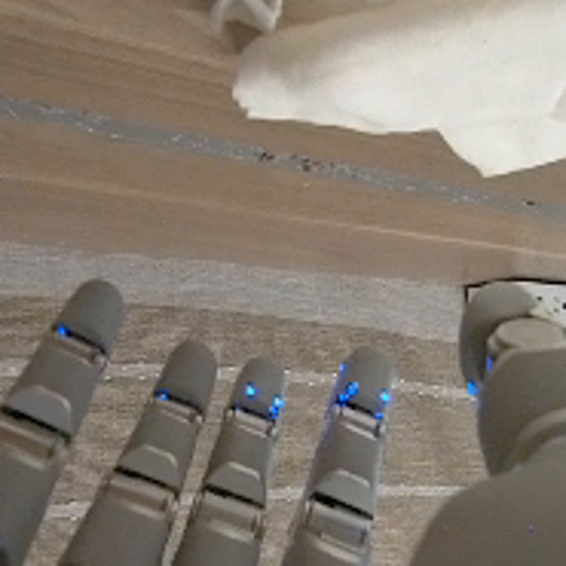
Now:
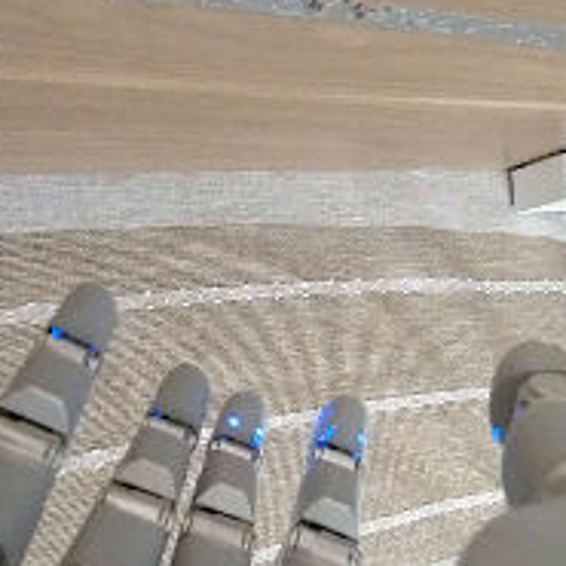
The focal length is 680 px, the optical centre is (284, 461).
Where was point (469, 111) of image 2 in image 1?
[420, 241]
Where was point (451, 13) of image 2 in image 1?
[391, 174]
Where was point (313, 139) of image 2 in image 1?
[276, 245]
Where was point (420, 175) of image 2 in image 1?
[381, 283]
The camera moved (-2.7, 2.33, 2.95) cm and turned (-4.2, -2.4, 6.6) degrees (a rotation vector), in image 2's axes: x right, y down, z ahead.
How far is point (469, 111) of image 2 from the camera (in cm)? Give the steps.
In image 1: (420, 241)
Lens distortion: small, but non-square pixels can throw off triangulation
Estimated depth ≈ 52.4 cm
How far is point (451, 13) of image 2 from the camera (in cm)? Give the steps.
In image 1: (391, 174)
Lens distortion: small, but non-square pixels can throw off triangulation
Estimated depth ≈ 34.9 cm
